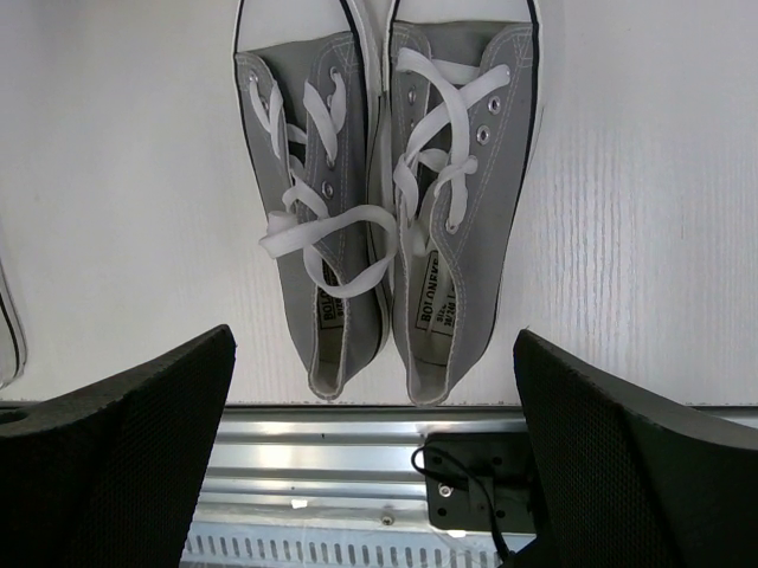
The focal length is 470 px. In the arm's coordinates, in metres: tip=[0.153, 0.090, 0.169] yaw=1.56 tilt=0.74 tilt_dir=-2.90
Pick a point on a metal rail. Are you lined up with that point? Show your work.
Metal rail: pixel (355, 473)
Going straight down, the gripper lands at: (420, 284)
Error right in the picture: about -0.052 m
Error up in the picture: about -0.154 m
Picture right, in the arm's axes = (cos(yaw), sin(yaw)) = (cos(1.56), sin(1.56)) = (0.011, 1.000)
Picture up, in the arm's axes = (-sin(yaw), cos(yaw)) = (-1.000, 0.011)
Move = error right * picture right + error up * picture up = -0.052 * (0.011, 1.000) + (-0.154) * (-1.000, 0.011) = (0.153, -0.054) m
New position = tip + move = (0.153, 0.090) + (0.153, -0.054) = (0.306, 0.036) m
Distance to move = sqrt(0.153^2 + (-0.054)^2) = 0.162 m
Lined up (within 0.02 m)? 0.162 >= 0.02, so no
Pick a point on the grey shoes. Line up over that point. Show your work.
Grey shoes: pixel (391, 225)
Going straight down, the gripper lands at: (420, 284)
Error right in the picture: about -0.013 m
Error up in the picture: about 0.033 m
Picture right, in the arm's axes = (cos(yaw), sin(yaw)) = (cos(1.56), sin(1.56)) = (0.011, 1.000)
Picture up, in the arm's axes = (-sin(yaw), cos(yaw)) = (-1.000, 0.011)
Move = error right * picture right + error up * picture up = -0.013 * (0.011, 1.000) + 0.033 * (-1.000, 0.011) = (-0.033, -0.013) m
New position = tip + move = (0.153, 0.090) + (-0.033, -0.013) = (0.120, 0.077) m
Distance to move = sqrt((-0.033)^2 + (-0.013)^2) = 0.035 m
Lined up before moving (within 0.02 m)? 0.035 >= 0.02, so no
